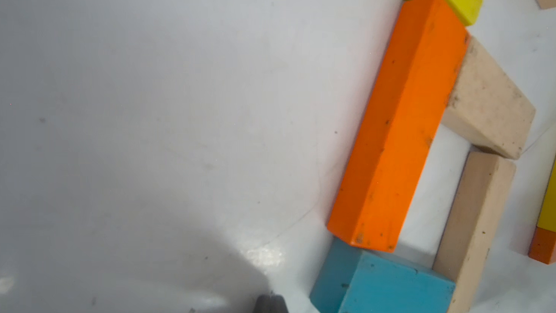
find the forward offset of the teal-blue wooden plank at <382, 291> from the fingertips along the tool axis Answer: The teal-blue wooden plank at <382, 291> is 0.9cm ahead.
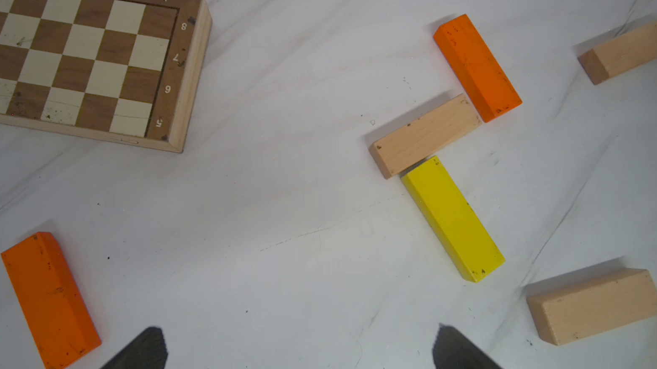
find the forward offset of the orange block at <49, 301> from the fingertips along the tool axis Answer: The orange block at <49, 301> is 7.8cm ahead.
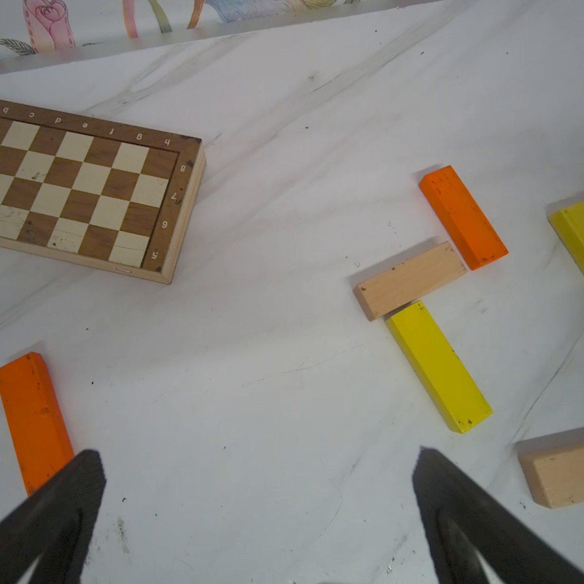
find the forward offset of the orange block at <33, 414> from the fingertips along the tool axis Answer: The orange block at <33, 414> is 10.7cm ahead.
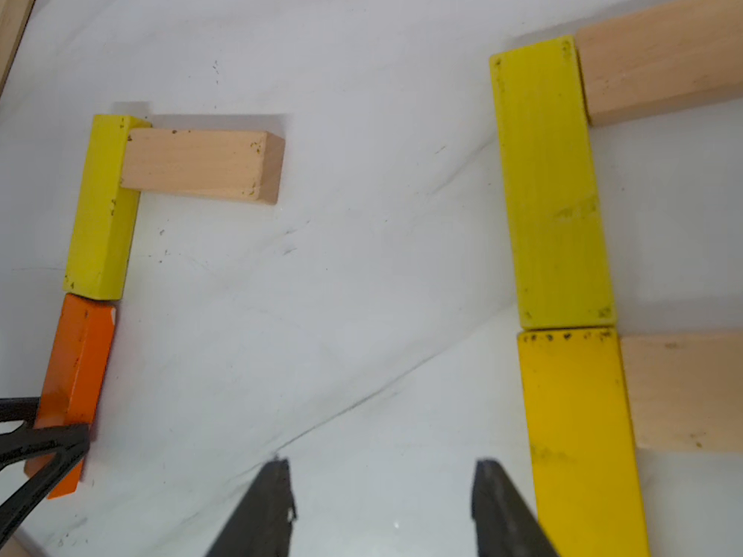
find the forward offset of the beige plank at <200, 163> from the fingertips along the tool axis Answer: The beige plank at <200, 163> is 15.1cm ahead.
